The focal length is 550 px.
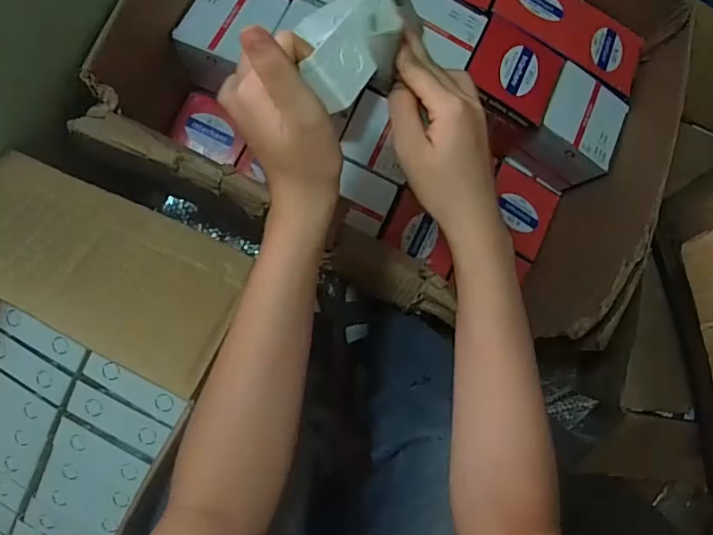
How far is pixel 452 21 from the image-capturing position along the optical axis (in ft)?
2.274

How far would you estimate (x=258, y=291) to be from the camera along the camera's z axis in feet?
1.093

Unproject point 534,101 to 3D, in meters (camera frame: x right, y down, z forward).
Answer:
(0.254, -0.222, 0.701)

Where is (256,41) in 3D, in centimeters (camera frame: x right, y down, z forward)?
(-4.8, -12.1, 27.2)

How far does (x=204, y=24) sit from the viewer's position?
0.647 metres

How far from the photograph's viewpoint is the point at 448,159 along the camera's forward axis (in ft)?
1.131

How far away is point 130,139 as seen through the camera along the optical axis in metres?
0.507

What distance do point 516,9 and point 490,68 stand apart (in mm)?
115

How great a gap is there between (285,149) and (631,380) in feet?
1.975

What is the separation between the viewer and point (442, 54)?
2.275 feet

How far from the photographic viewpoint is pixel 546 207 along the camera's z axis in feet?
2.847

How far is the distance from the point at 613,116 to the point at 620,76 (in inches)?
2.64

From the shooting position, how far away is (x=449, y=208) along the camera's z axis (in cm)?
35.3

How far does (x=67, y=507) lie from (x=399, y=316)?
0.448 m

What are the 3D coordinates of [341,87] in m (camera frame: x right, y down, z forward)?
(-0.006, -0.113, 0.334)

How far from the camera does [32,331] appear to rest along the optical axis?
54.1 cm
